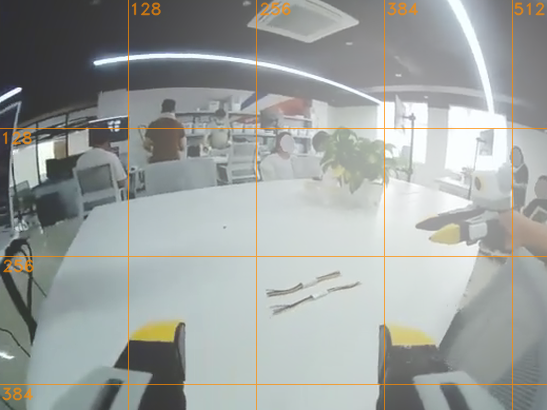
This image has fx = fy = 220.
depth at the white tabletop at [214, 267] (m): 0.44
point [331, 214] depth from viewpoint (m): 0.79
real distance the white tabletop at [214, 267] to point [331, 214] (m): 0.49
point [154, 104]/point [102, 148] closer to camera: point [102, 148]
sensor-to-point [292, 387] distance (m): 0.19
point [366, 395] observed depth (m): 0.16
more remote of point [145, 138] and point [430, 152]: point [430, 152]
